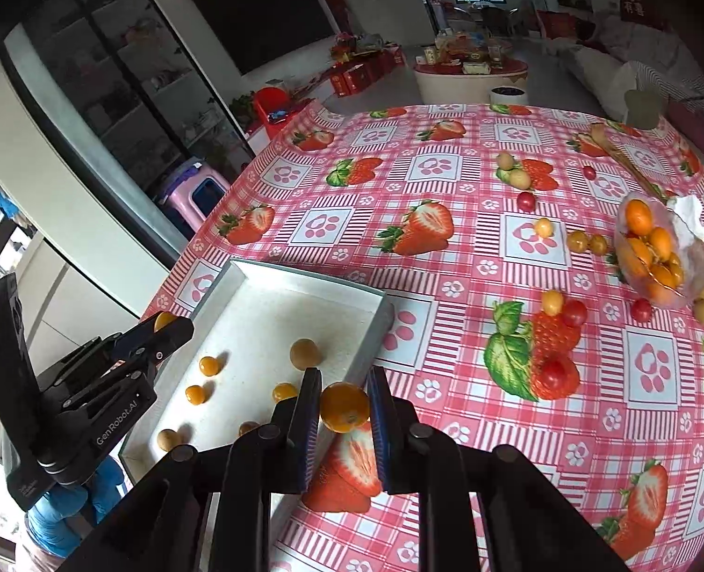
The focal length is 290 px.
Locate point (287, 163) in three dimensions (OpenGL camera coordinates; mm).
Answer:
(-115, 224, -484)

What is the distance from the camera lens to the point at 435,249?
11.00 inches

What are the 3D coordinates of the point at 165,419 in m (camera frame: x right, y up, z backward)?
(-0.218, -0.153, -0.258)

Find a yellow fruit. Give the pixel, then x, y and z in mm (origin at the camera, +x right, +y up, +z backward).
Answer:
(553, 301), at (162, -9, -189)

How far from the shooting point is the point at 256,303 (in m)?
0.314

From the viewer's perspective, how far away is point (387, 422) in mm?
74

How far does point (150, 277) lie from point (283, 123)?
1.336 metres

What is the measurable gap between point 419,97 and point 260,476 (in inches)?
104.74

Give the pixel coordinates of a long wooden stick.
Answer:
(630, 165)

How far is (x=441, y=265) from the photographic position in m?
0.266

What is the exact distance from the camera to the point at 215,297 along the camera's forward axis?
0.316 meters

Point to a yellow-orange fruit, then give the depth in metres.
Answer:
(344, 407), 0.100 metres

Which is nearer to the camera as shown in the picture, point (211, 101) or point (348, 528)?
point (348, 528)

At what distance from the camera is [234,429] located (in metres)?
0.226

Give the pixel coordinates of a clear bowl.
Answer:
(654, 261)

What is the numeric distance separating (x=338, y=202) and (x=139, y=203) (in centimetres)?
110.7

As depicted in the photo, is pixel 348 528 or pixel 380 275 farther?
pixel 380 275

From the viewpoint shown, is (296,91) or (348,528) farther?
(296,91)

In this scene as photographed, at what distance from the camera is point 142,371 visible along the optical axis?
125 mm

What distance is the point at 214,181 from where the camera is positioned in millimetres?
1317

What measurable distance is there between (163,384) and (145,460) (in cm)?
10.5
